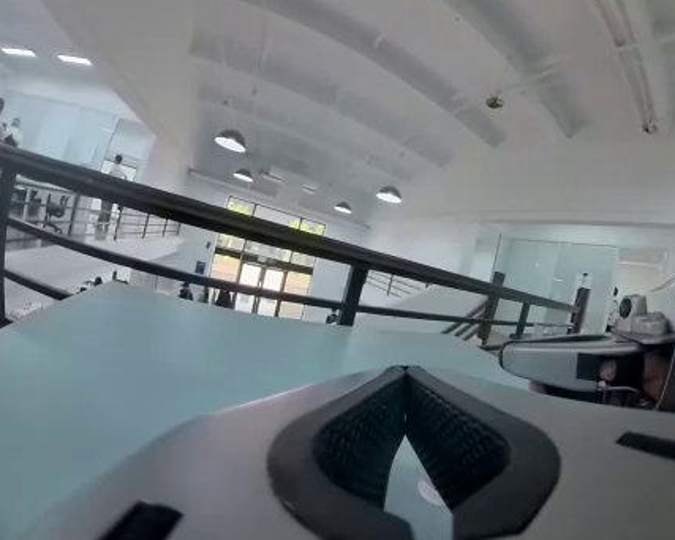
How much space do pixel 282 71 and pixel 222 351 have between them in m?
4.63

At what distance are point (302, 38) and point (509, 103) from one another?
3.21 metres

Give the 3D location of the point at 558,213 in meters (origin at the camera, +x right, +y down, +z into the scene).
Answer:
(3.176, -0.789, 2.463)

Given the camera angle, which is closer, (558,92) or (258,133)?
(558,92)

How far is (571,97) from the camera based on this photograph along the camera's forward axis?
1640 millimetres

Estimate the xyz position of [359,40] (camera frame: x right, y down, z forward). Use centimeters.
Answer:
(10.4, -309.7, 243.8)

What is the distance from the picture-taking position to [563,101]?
1767 millimetres

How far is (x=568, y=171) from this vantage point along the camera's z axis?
90.66 inches

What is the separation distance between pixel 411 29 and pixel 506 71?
135.8cm

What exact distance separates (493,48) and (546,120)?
1500 millimetres

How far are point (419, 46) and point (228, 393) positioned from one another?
377.6 centimetres

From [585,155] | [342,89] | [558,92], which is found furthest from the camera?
[342,89]

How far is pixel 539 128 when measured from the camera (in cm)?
243.0

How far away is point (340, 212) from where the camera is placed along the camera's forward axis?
261.71 inches

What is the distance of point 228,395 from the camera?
0.34 metres

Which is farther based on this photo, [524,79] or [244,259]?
[244,259]

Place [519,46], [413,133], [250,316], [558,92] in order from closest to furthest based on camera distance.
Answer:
[250,316]
[519,46]
[558,92]
[413,133]

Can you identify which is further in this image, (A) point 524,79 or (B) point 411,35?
(B) point 411,35

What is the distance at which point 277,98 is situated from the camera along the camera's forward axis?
4.00 meters

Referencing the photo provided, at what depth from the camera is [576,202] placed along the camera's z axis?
7.307 feet

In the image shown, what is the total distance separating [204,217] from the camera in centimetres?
73.2

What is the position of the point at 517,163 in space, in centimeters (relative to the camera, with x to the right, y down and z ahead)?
(298.1, -182.4, 304.4)

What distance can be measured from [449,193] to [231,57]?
479.9cm
